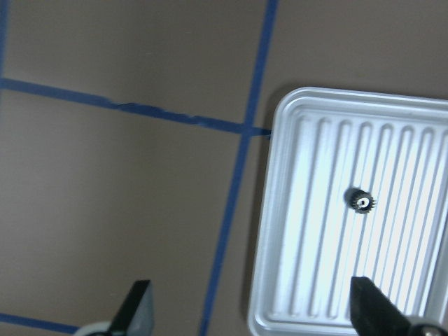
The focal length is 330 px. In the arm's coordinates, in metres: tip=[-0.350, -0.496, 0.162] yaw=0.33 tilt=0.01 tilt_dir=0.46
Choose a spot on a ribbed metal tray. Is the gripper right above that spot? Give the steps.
Ribbed metal tray: pixel (339, 140)
Where the gripper would land: (236, 208)
Error right in the picture ≈ 0.100 m
Error up in the picture ≈ 0.065 m
Picture right, in the arm's axes = (cos(yaw), sin(yaw)) = (cos(0.33), sin(0.33)) = (0.946, 0.324)
Picture up, in the arm's axes = (-sin(yaw), cos(yaw)) = (-0.324, 0.946)
Move = error right × picture right + error up × picture up = 0.100 × (0.946, 0.324) + 0.065 × (-0.324, 0.946) = (0.074, 0.094) m
Goal = tip + move = (-0.350, -0.496) + (0.074, 0.094) = (-0.276, -0.402) m
Length of the move = √(0.074² + 0.094²) = 0.120 m
Lined up (within 0.02 m)? 0.120 ≥ 0.02, so no
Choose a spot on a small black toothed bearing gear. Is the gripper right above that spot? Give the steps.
Small black toothed bearing gear: pixel (361, 201)
Where the gripper would land: (236, 208)
Error right in the picture ≈ 0.121 m
Error up in the picture ≈ 0.006 m
Picture right, in the arm's axes = (cos(yaw), sin(yaw)) = (cos(0.33), sin(0.33)) = (0.946, 0.324)
Picture up, in the arm's axes = (-sin(yaw), cos(yaw)) = (-0.324, 0.946)
Move = error right × picture right + error up × picture up = 0.121 × (0.946, 0.324) + 0.006 × (-0.324, 0.946) = (0.113, 0.045) m
Goal = tip + move = (-0.350, -0.496) + (0.113, 0.045) = (-0.237, -0.451) m
Length of the move = √(0.113² + 0.045²) = 0.122 m
Lined up (within 0.02 m)? 0.122 ≥ 0.02, so no
